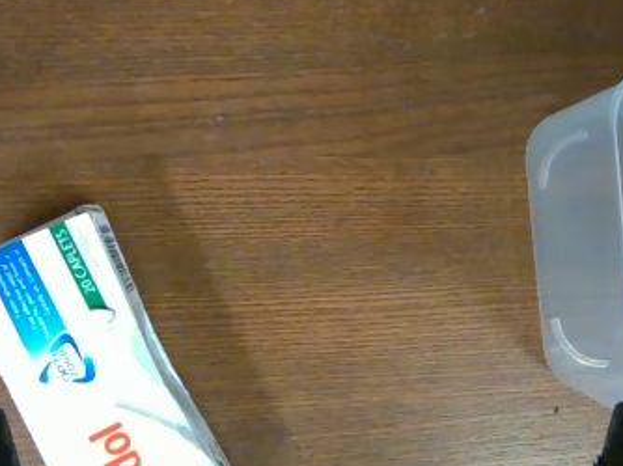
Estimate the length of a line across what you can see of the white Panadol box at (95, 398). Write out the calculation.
True size ≈ 4.7 cm
Edges: (30, 431), (168, 362)
Apparent size = √((168 − 30)² + (431 − 362)²) = 154 px
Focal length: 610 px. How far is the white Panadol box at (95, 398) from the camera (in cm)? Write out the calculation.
Distance = focal length × true size / apparent size = 610 × 4.7 / 154 = 18.6 cm
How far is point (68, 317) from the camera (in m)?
0.191
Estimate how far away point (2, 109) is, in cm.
22.4
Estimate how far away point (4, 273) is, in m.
0.188
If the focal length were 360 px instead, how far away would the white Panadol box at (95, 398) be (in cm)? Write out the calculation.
Distance = focal length × true size / apparent size = 360 × 4.7 / 154 = 11.0 cm
